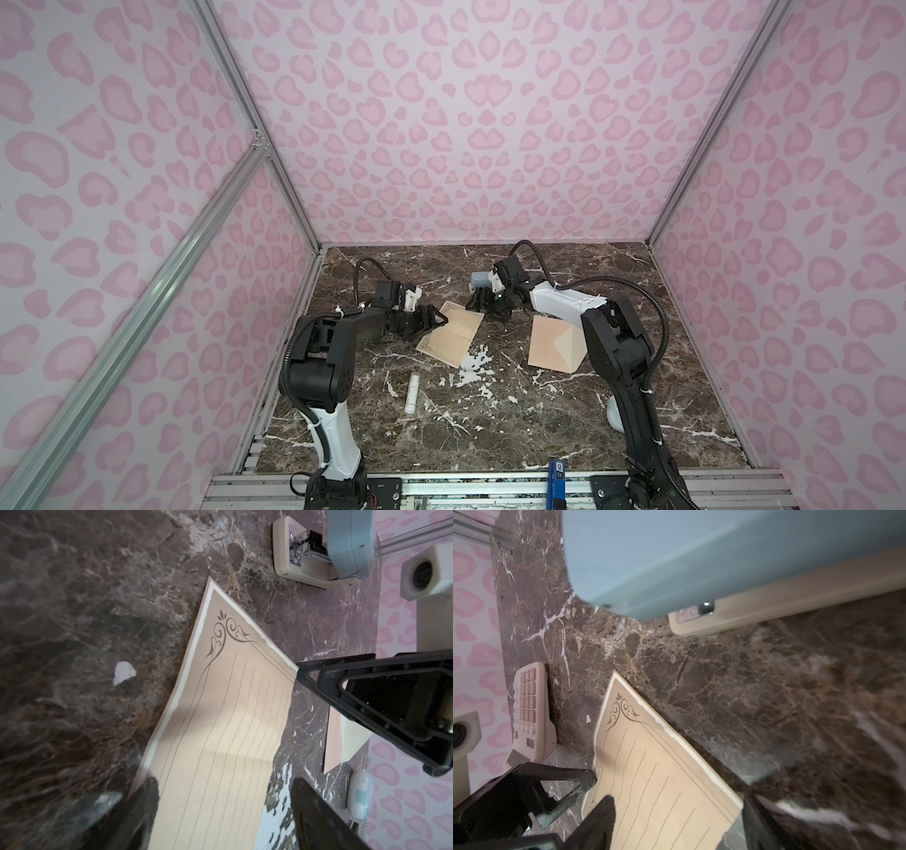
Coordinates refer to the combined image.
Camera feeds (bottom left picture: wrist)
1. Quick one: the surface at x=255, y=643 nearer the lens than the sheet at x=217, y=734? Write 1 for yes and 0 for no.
0
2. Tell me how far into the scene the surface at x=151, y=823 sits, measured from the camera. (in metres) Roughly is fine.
~0.09 metres
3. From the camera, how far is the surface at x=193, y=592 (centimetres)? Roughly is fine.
~11 centimetres
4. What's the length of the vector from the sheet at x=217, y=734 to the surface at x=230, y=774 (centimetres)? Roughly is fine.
~4 centimetres
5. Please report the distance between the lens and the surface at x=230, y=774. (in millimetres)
~137 millimetres
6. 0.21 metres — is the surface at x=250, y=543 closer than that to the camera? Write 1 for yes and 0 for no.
1
